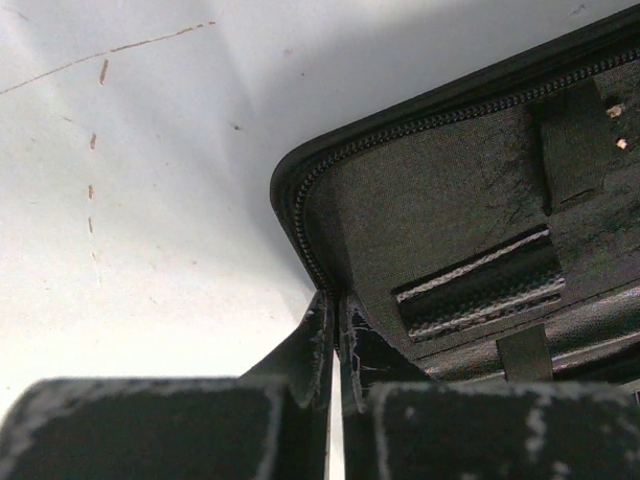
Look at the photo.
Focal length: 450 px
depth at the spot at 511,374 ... 16.7 cm
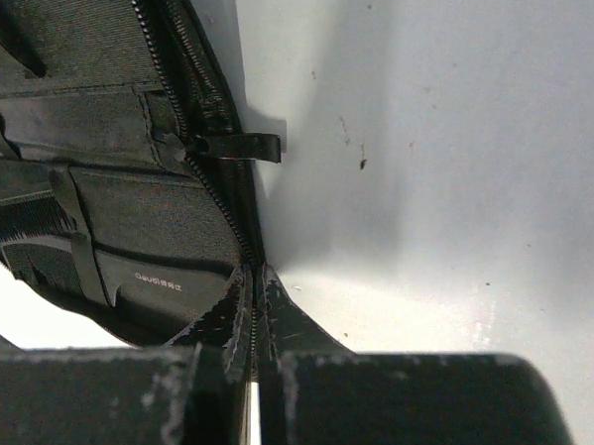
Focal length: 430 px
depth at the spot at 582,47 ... 8.3 cm
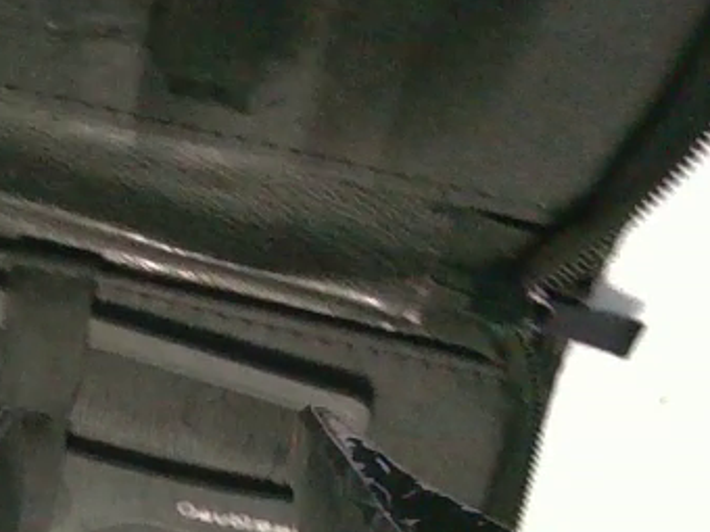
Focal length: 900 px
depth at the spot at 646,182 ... 17.1 cm
